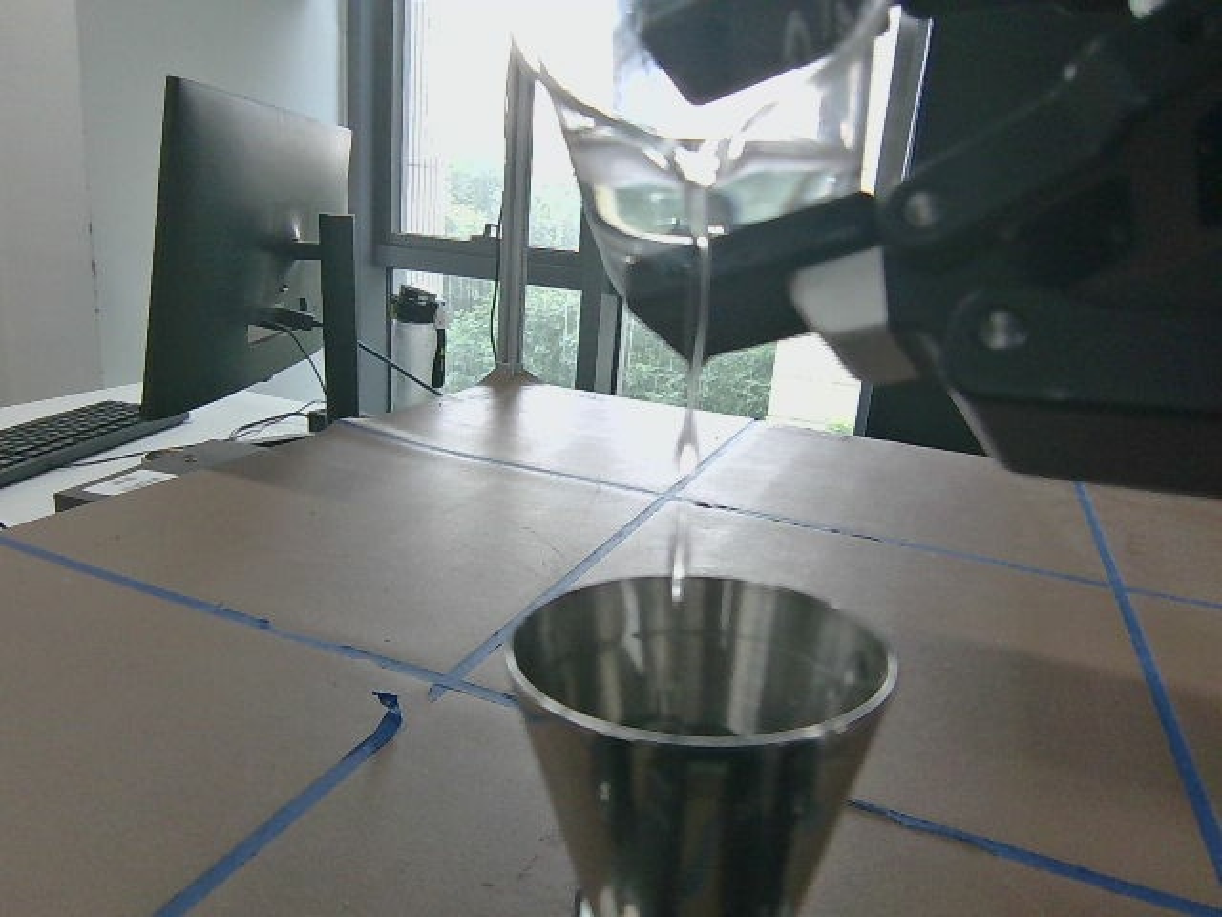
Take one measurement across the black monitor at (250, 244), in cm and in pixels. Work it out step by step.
Real size: about 31.3 cm
Opposite edges: (249, 384), (252, 101)
Apparent size = sqrt((252 - 249)^2 + (384 - 101)^2) = 283 px
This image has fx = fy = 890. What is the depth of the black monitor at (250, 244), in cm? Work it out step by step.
Depth = focal length * real size / apparent size = 890 * 31.3 / 283 = 98.4 cm
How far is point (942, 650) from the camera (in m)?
0.61
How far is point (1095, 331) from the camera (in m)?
0.10
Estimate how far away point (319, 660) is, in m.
0.53
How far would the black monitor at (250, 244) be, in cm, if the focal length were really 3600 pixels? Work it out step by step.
Depth = focal length * real size / apparent size = 3600 * 31.3 / 283 = 398.2 cm
